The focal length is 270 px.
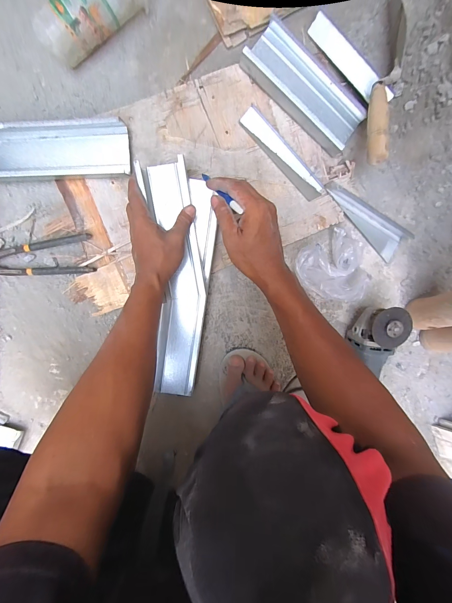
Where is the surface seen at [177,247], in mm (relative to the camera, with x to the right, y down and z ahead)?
(-69, -76, 386)

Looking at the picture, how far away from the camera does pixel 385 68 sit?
1.555ft

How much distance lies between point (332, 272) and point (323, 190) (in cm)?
14.9

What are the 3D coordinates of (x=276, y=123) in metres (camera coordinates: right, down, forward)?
(0.086, -0.303, 0.464)

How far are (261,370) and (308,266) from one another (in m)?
0.21

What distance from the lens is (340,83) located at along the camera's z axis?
1.489 ft

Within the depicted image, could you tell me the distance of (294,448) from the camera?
0.482 feet

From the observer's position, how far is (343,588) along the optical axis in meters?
0.12

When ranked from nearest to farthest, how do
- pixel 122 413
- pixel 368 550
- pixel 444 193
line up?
pixel 368 550, pixel 122 413, pixel 444 193

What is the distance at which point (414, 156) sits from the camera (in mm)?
500

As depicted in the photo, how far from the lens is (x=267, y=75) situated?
42.1 cm

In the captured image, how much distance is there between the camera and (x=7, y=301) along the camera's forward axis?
0.49 meters

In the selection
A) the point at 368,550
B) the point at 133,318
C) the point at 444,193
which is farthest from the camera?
the point at 444,193

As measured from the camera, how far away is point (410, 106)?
0.48 metres

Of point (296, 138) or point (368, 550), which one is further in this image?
point (296, 138)

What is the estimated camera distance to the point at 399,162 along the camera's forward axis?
1.641ft

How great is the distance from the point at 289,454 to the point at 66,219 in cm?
50.4

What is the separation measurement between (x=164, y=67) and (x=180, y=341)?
46.2cm

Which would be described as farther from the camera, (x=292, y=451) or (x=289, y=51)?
(x=289, y=51)

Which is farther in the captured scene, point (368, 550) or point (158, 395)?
point (158, 395)

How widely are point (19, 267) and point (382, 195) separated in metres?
0.68

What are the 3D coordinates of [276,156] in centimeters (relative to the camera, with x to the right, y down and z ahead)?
(8.8, -25.1, 47.0)

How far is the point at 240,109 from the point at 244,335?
39.7 centimetres
